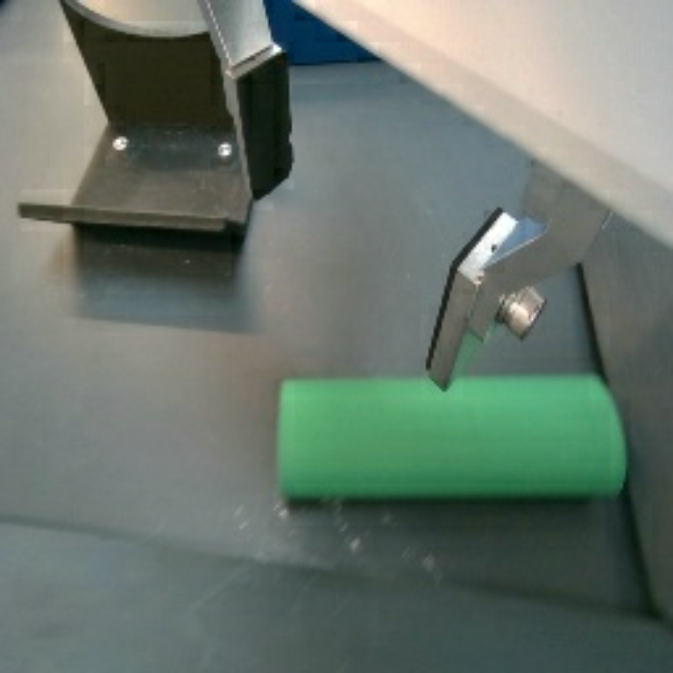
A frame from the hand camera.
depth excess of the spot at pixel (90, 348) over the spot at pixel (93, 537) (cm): 5.3
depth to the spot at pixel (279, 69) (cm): 14.7
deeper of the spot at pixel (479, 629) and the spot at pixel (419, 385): spot at pixel (419, 385)
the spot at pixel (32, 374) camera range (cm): 22.7
